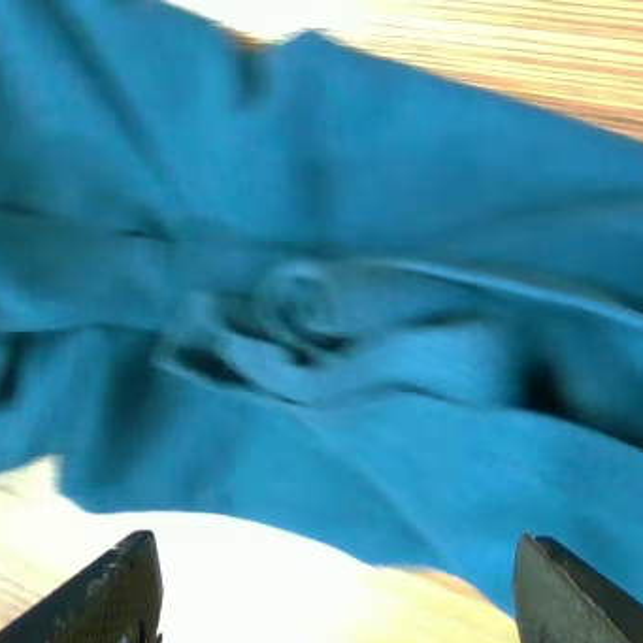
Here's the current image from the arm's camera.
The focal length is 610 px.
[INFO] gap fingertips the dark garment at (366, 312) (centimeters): 12
